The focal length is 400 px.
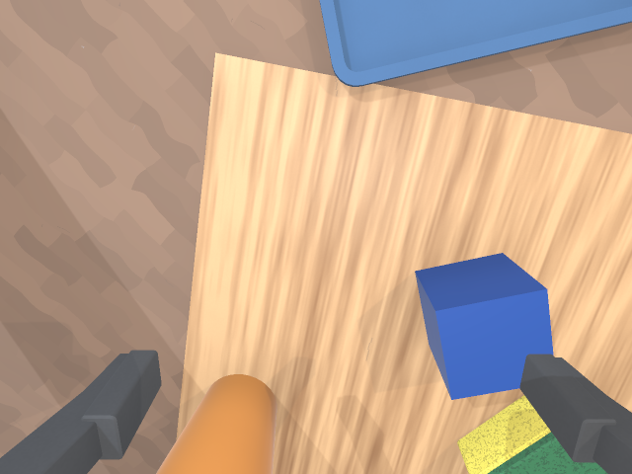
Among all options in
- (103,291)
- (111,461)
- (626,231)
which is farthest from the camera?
(111,461)

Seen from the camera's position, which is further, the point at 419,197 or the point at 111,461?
the point at 111,461

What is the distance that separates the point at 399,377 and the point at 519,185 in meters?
0.136

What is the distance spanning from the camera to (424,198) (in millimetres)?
220

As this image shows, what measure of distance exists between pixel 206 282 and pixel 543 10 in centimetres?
22.6

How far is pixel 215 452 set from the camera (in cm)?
19.1

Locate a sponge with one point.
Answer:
[518,445]

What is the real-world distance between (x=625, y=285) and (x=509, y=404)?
0.327 feet

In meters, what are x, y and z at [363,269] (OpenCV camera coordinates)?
(0.028, 0.019, 0.234)

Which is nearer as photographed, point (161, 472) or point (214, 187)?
point (161, 472)

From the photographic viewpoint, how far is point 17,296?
25.1cm

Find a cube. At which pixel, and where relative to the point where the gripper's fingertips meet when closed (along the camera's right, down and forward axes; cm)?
(483,323), offset (7.0, 0.1, 6.7)

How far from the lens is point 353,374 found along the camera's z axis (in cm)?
25.5

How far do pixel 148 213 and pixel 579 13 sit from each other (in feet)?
0.799

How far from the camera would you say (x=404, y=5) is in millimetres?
191

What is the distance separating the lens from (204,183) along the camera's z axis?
0.223 meters

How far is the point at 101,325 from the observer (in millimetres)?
254

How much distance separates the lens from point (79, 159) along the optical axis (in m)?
0.224

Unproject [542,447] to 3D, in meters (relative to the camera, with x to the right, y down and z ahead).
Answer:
(0.124, 0.116, 0.219)
